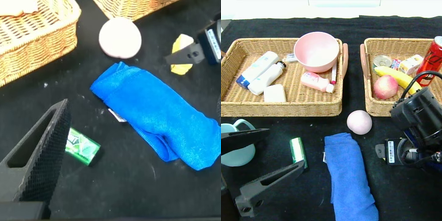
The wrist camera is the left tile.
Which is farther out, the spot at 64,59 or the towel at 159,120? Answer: spot at 64,59
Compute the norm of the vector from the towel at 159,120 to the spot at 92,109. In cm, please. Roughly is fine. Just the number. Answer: 10
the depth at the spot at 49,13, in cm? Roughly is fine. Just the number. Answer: 34
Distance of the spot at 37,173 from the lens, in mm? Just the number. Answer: 78
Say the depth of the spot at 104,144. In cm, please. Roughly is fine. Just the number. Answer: 28
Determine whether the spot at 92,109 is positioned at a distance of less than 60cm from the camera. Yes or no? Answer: yes
